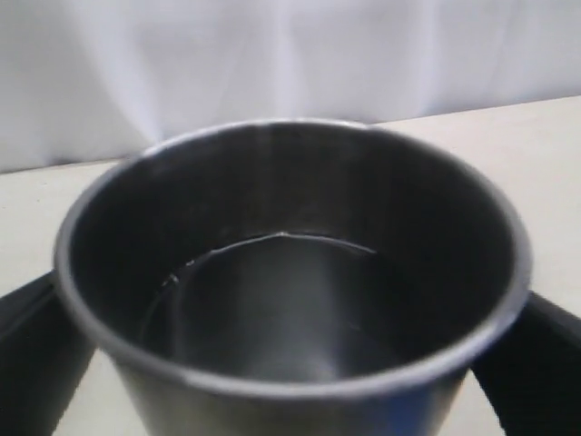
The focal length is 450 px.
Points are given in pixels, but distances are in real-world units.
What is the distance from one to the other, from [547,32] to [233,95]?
36.2cm

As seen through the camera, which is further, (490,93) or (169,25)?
(490,93)

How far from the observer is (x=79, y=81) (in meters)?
0.39

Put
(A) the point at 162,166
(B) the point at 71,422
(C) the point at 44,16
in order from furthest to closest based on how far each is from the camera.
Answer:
(C) the point at 44,16
(B) the point at 71,422
(A) the point at 162,166

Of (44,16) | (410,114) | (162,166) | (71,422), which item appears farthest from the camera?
(410,114)

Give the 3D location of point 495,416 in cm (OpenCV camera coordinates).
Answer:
(9.6, 10.2, 21.1)

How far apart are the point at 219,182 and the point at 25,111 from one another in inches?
13.56

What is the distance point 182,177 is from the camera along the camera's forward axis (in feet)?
0.41

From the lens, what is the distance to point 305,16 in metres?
0.41

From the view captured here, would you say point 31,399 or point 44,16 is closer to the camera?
point 31,399

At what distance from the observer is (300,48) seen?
0.43m

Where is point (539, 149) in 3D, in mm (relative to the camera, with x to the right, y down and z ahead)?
(242, -47, 436)

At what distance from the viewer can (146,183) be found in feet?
0.38

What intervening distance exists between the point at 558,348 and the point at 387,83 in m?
0.42

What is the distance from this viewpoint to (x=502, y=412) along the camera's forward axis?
0.10m

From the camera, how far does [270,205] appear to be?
0.14 meters

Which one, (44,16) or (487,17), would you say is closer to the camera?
(44,16)

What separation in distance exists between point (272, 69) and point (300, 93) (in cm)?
4.0

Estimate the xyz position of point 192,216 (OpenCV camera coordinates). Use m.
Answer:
(-0.029, 0.006, 0.132)

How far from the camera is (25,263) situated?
309mm

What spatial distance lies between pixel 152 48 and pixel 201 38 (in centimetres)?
4.3

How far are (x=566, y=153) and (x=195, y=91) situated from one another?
0.35m

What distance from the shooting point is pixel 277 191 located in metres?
0.14
